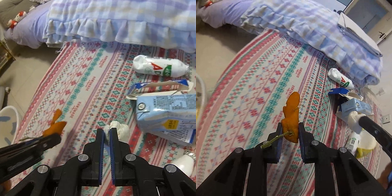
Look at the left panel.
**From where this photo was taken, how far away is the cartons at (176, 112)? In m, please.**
Approximately 0.129 metres.

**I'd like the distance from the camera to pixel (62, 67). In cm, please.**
37.6 centimetres.

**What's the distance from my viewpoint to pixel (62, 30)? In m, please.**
Roughly 0.423 metres.

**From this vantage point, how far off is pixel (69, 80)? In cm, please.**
The camera is 33.7 centimetres from pixel (69, 80).

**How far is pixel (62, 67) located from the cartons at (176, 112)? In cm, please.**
Looks like 33.4 centimetres.

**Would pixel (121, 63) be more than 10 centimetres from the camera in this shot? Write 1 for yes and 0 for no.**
1

